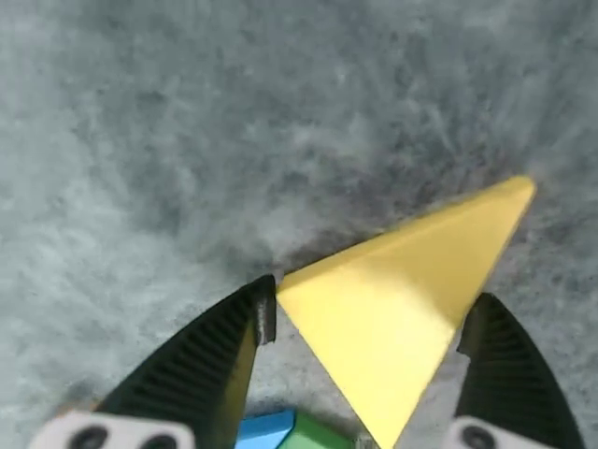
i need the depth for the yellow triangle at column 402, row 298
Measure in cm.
11.0 cm
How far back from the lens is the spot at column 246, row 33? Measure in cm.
9.5 cm
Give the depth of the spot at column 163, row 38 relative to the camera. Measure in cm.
9.7 cm
